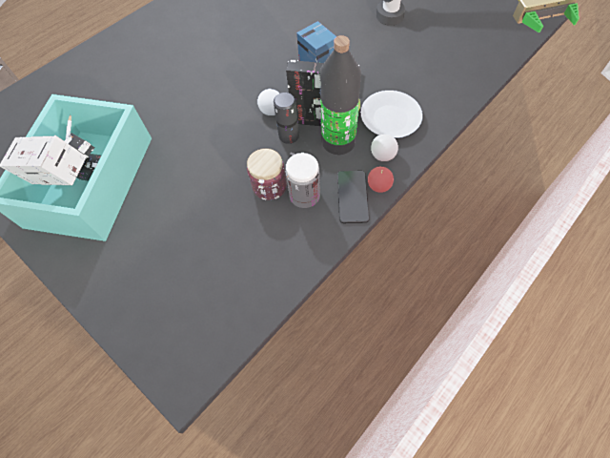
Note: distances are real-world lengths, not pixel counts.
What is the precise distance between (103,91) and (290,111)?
22.62 inches

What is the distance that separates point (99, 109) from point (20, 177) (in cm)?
23.0

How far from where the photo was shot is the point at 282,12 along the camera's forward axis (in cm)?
137.0

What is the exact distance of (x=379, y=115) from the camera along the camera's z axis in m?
1.157

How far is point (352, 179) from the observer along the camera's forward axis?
1.062 m

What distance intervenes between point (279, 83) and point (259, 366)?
1073 mm

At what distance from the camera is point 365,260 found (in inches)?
74.66

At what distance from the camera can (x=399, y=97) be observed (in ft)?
3.831

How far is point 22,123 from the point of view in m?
1.201

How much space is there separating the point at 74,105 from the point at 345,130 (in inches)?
25.49

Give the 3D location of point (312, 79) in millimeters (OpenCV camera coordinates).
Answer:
(19, -349, 1013)

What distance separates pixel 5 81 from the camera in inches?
73.38

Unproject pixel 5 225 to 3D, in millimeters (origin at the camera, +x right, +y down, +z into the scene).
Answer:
(-690, -7, 1059)

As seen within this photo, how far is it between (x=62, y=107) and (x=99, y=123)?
8.4 cm

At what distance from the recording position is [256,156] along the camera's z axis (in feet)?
3.263

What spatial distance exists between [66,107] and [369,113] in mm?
749

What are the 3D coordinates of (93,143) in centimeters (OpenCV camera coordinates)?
(-53.8, -21.9, 115.6)

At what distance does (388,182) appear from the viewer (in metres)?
1.009
